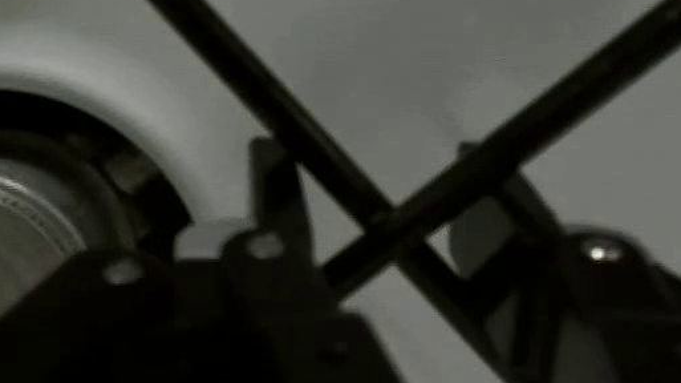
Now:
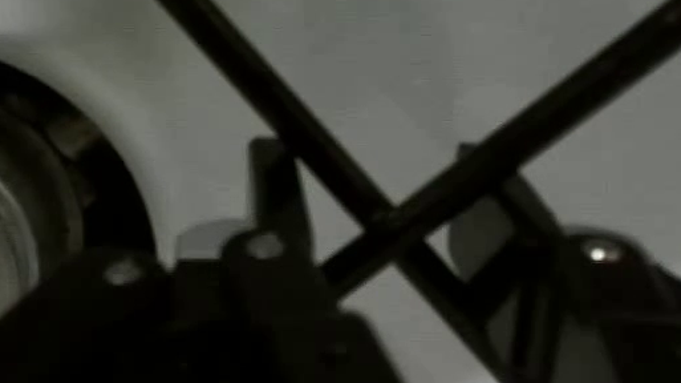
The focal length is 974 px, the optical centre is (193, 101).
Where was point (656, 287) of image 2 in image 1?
on the gripper
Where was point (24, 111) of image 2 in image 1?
[82, 148]
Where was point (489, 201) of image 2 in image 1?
on the gripper
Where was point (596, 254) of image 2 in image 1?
on the gripper
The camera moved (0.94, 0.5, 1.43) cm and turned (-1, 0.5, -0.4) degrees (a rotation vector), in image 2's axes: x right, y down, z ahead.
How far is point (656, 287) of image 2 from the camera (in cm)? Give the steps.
Same point in image 1: it moves with the camera, so can't triangulate
Depth by eye: about 11.8 cm
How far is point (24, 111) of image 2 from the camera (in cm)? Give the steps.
Same point in image 1: (82, 148)
Lens distortion: small
Without the rotation = (82, 148) rotated by (1, -0.5, 0.4) degrees = (73, 130)
Disparity in x = 73 - 24 = 49 px
Pixels from centre = 73 - 193 = -120 px
Depth = (focal length * move right - pixels from centre * move ahead) / disparity = (974 * 0.94 - (-120) * 1.43) / 49 = (915.56 - (-171.6)) / 49 = 1087.16 / 49 = 22.2 cm
